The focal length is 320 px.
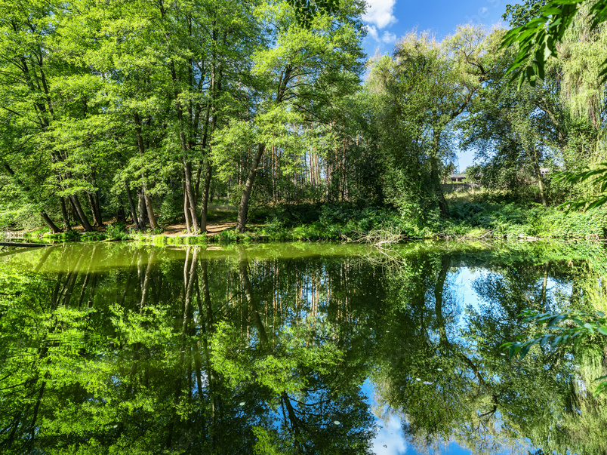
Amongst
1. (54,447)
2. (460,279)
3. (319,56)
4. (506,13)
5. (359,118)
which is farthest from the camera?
(359,118)

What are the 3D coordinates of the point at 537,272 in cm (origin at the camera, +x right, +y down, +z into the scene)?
(576, 111, 768)

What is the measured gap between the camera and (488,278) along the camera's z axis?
24.6 ft

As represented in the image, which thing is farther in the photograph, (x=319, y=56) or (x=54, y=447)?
(x=319, y=56)

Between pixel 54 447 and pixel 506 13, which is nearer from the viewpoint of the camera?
pixel 54 447

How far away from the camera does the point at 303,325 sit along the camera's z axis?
4806 millimetres

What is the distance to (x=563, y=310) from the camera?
4737mm

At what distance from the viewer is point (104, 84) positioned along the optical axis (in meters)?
14.3

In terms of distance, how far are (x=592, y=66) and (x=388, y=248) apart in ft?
32.6

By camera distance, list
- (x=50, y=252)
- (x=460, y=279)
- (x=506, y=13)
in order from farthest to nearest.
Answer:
(x=50, y=252) → (x=460, y=279) → (x=506, y=13)

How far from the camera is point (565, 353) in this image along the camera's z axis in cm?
370

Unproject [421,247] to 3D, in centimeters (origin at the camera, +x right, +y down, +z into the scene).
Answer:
(517, 89, 1378)

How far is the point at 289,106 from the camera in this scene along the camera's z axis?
51.8ft

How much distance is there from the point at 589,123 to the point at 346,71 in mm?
10954

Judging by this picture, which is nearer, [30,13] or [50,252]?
[50,252]

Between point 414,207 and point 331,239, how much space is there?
497 centimetres

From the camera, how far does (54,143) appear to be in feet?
49.4

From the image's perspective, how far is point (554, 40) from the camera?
1.31 m

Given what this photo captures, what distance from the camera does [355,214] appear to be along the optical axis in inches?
750

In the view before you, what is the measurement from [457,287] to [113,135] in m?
17.5

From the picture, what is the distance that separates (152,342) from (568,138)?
2012 centimetres

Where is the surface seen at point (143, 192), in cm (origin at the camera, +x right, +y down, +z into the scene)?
(-880, -191, 1784)

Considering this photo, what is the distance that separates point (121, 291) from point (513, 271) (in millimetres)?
9188
